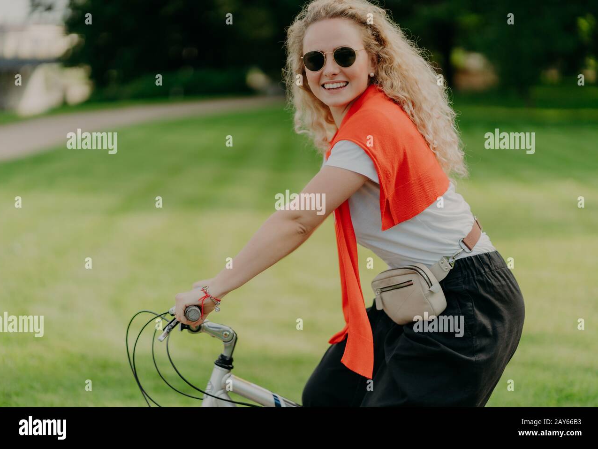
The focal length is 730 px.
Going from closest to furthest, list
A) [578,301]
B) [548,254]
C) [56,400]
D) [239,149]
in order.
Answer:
1. [56,400]
2. [578,301]
3. [548,254]
4. [239,149]

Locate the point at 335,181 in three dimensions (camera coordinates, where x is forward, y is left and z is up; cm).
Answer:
(248, -12, 15)

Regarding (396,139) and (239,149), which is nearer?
(396,139)

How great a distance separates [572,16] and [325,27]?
24.9m

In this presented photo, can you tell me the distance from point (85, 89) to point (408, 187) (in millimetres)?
46058

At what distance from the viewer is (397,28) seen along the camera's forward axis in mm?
3126

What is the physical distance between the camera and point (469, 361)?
2.57 metres

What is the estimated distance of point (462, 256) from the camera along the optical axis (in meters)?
2.66

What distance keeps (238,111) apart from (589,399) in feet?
92.6

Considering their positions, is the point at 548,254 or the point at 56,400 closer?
the point at 56,400

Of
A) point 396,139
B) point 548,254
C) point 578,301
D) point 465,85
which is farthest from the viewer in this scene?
point 465,85

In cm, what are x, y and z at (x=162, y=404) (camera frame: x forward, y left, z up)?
(460, 86, -113)

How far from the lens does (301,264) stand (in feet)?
28.4

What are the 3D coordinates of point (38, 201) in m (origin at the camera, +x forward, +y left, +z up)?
(12.60, 4.50, 0.40)

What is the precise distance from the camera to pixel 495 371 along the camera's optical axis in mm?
2688

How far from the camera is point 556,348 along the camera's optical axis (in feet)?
18.0

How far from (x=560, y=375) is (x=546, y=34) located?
22537mm

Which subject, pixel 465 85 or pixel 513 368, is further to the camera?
pixel 465 85

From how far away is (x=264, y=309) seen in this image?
6.89 meters

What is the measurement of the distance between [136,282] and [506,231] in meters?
5.09

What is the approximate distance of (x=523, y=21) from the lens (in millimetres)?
25846

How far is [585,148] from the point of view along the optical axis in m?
18.8

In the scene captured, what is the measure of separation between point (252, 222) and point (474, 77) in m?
54.3
